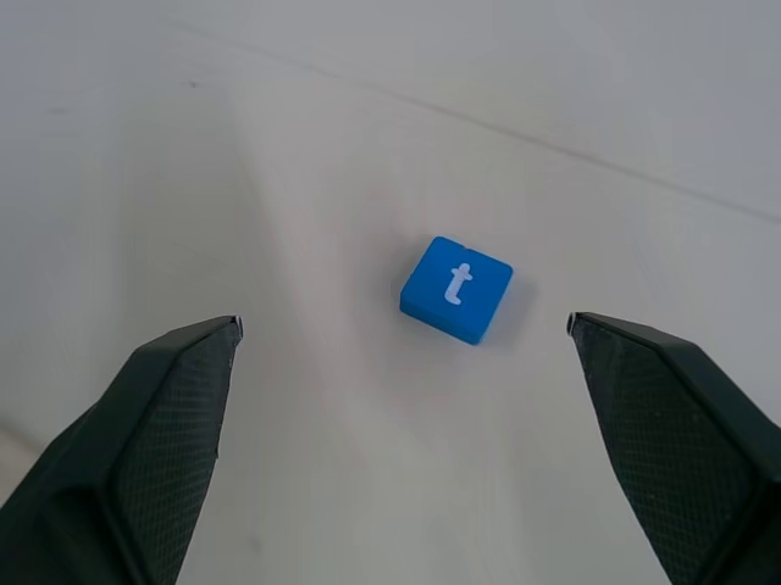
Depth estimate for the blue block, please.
From the viewpoint of this photo, the blue block is 0.175 m away.
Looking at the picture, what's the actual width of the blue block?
A grasp on the blue block requires a jaw opening of about 0.033 m.
